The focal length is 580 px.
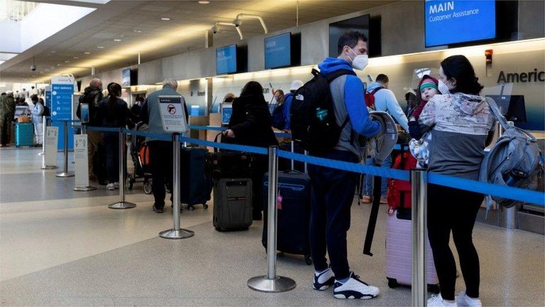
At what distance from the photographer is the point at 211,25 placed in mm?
13969

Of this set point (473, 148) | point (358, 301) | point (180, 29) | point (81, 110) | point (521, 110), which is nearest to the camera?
point (473, 148)

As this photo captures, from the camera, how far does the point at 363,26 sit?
29.4 feet

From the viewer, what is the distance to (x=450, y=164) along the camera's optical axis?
3.04 m

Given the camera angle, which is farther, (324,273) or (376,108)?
(376,108)

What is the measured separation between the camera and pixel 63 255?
15.4ft

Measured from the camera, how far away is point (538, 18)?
649 centimetres

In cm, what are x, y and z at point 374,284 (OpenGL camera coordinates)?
(70, -90, -395)

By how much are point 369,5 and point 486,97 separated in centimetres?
892

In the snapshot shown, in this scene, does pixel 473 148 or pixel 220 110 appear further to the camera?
pixel 220 110

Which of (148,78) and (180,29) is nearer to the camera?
(180,29)

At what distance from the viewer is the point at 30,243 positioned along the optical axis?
5137mm

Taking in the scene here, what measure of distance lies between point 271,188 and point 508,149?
4.93ft

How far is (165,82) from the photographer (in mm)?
6891

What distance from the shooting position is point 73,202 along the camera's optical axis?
7.52 metres

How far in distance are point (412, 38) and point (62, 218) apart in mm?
5262

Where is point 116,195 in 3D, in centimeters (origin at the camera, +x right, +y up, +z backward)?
(-220, -59, -811)

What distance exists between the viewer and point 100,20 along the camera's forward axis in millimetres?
12750

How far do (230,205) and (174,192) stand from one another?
579mm

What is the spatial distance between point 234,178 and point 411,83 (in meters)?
4.18

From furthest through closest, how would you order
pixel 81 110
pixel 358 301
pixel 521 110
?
pixel 81 110 > pixel 521 110 > pixel 358 301

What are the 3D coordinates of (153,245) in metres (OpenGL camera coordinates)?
(-1.04, -0.81, -5.04)

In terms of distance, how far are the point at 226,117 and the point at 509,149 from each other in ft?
25.0
